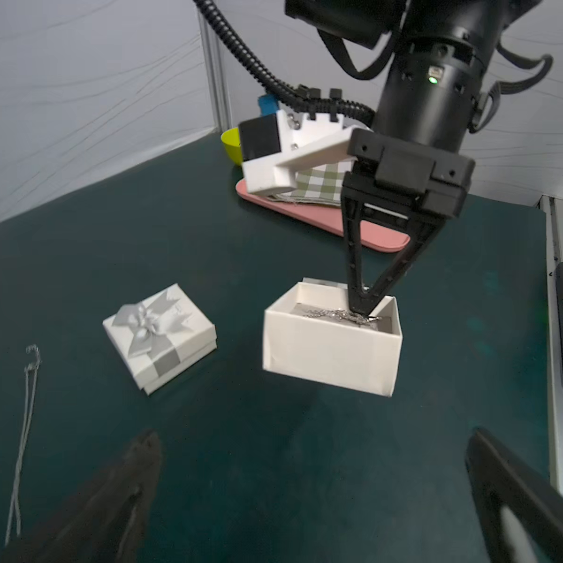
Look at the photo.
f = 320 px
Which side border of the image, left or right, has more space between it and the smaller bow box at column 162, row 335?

Right.

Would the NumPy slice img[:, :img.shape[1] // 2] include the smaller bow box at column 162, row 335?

Yes.

